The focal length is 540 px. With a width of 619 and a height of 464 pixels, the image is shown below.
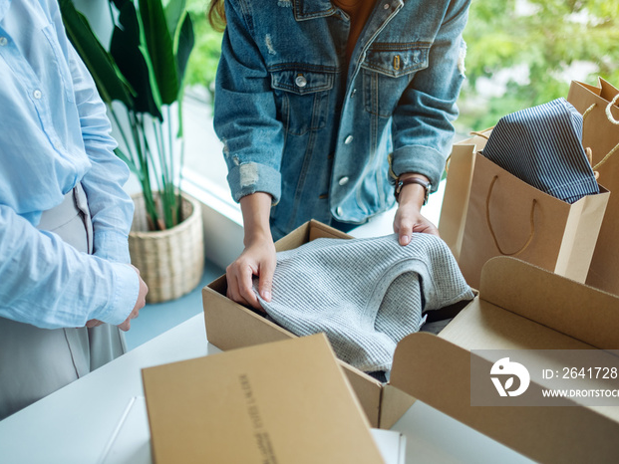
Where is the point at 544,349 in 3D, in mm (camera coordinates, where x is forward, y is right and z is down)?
(722, 316, 158)

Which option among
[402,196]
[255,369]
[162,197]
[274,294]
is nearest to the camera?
[255,369]

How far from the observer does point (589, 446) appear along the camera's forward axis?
55 centimetres

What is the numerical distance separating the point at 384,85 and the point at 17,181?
70cm

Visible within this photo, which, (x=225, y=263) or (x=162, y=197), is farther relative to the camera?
(x=225, y=263)

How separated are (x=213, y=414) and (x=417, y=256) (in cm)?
43

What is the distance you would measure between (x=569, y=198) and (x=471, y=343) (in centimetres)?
27

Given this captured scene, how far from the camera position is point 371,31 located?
3.35ft

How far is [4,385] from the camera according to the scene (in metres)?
0.83

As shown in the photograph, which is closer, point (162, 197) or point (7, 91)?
point (7, 91)

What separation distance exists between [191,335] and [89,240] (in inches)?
9.6

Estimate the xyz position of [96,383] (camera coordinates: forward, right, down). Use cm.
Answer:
(77, -30, 22)

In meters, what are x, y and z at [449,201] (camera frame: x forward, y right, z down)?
(1.00, 0.26, -0.06)

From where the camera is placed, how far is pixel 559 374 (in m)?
0.68

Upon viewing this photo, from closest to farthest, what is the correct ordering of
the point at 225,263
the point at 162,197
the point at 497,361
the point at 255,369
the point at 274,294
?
the point at 255,369 < the point at 497,361 < the point at 274,294 < the point at 162,197 < the point at 225,263

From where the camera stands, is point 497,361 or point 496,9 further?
point 496,9

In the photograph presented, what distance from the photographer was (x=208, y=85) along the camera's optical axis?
292 cm

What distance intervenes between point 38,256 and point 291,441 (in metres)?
0.48

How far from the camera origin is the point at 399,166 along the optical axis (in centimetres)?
108

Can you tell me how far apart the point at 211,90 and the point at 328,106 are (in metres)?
1.95

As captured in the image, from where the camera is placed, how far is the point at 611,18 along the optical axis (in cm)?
226

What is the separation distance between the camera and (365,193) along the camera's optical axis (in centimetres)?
130

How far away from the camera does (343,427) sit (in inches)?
17.4
